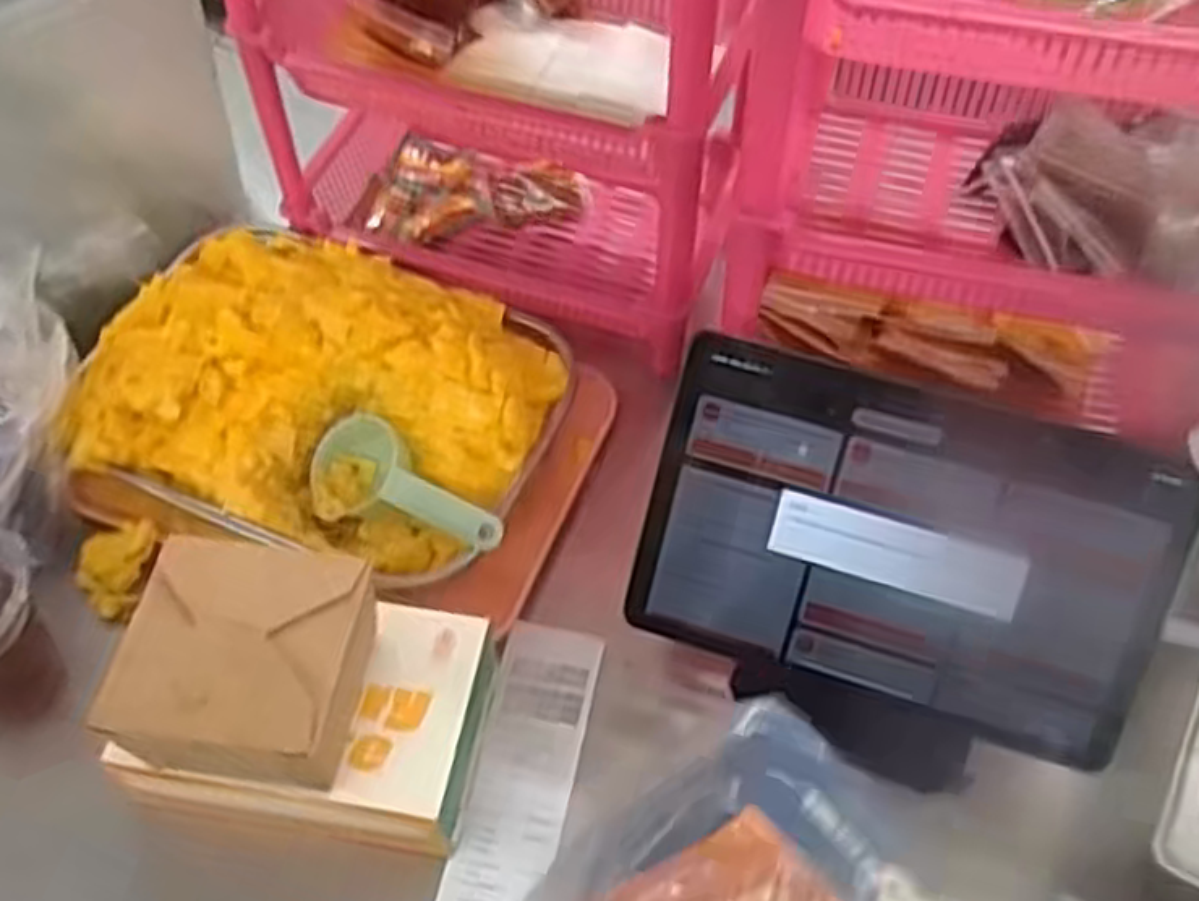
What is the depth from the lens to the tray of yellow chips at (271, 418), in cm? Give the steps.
Edge pixels: (106, 324), (524, 486)
Actual size across the line of sight ≈ 27.1 cm
Size in pixels = √((524 - 106)² + (486 - 324)²) = 448 px
Focal length ≈ 1120 px
Depth = focal length · actual size / size in pixels = 1120 · 27.1 / 448 = 67.8 cm
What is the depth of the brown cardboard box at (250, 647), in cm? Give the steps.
Edge pixels: (116, 647), (363, 681)
Actual size across the line of sight ≈ 11.7 cm
Size in pixels = √((363 - 116)² + (681 - 647)²) = 249 px
Depth = focal length · actual size / size in pixels = 1120 · 11.7 / 249 = 52.6 cm
